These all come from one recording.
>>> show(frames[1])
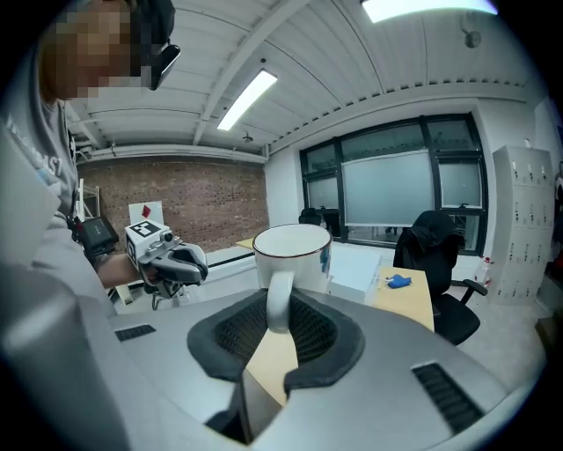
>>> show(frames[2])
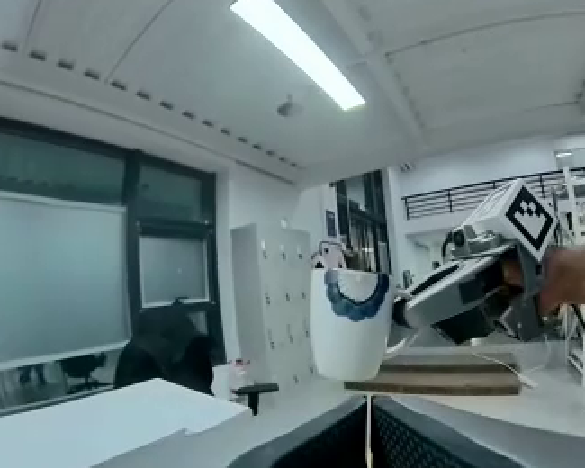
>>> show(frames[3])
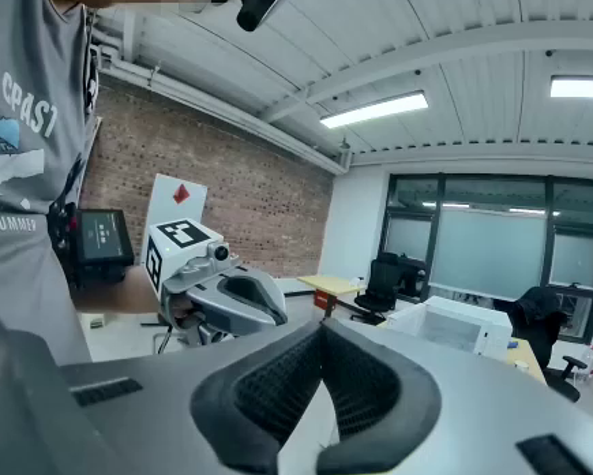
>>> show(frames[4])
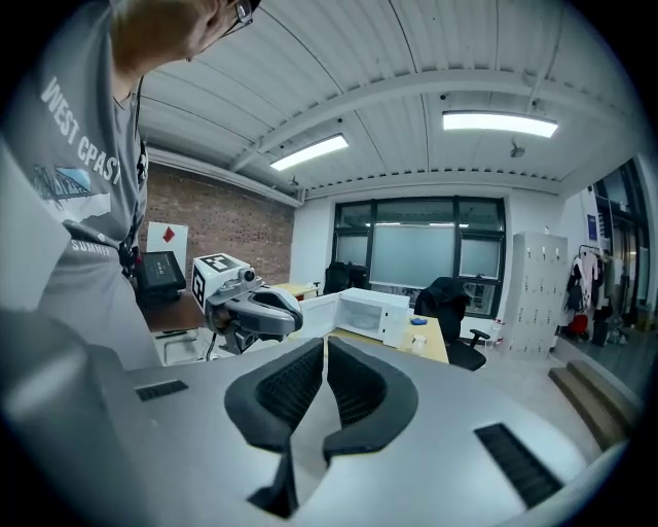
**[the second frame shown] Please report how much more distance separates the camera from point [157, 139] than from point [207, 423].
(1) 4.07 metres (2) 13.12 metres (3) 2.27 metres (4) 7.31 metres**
3

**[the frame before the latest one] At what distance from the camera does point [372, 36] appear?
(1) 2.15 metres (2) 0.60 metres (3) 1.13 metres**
3

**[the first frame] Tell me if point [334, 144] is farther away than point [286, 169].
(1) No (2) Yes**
1

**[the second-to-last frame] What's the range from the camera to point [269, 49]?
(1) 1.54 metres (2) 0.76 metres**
1

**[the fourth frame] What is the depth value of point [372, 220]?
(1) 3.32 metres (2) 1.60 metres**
1

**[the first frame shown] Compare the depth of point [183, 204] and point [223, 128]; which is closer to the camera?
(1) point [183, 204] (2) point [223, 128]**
2

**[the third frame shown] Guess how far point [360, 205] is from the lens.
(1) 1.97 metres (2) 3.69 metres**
2

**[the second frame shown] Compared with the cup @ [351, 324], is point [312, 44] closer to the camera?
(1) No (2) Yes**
1

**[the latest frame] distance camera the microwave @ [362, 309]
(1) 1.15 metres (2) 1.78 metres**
1

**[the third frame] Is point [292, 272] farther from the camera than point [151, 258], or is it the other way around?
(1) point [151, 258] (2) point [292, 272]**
2

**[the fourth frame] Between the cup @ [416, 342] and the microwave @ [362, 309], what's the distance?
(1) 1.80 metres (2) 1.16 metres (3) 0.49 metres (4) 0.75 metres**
3

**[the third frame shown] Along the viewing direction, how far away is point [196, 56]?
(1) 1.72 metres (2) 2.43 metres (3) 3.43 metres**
1

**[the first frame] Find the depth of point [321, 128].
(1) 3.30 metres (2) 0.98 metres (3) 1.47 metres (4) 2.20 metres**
4

